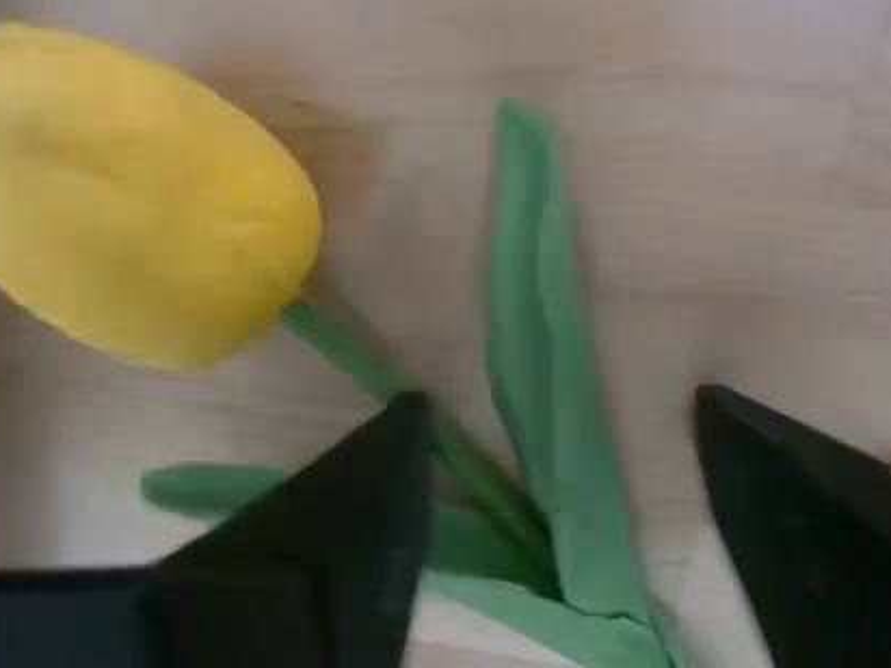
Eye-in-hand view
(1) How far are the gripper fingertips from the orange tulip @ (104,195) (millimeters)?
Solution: roughly 69 mm
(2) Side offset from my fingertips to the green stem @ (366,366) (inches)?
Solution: left: 1.1 in
